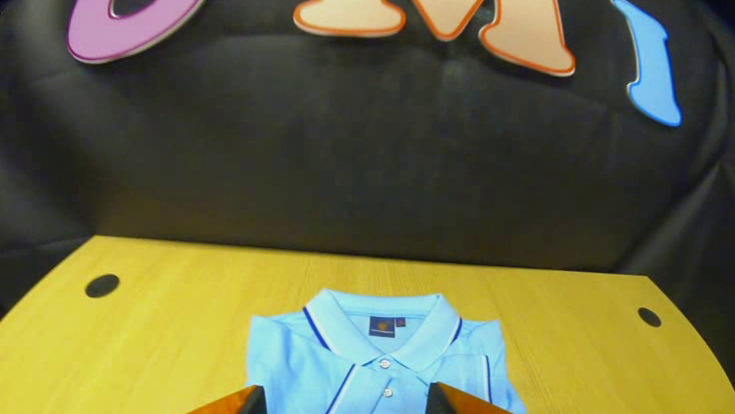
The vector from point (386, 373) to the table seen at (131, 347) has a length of 25.4cm.
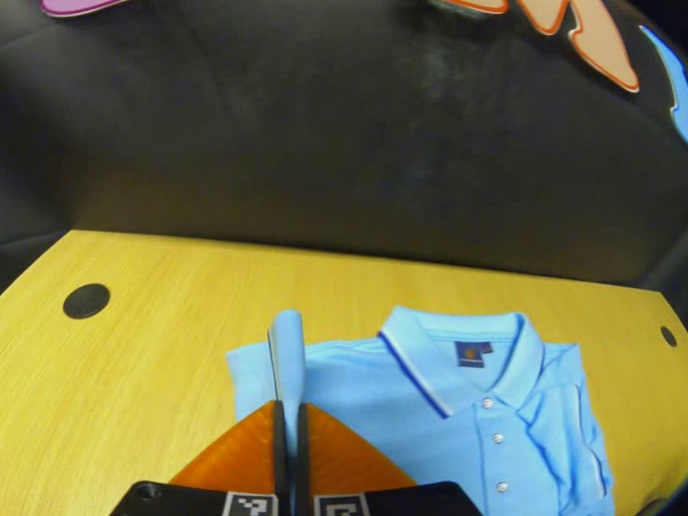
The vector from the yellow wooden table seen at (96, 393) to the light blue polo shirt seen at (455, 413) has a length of 26.6cm.
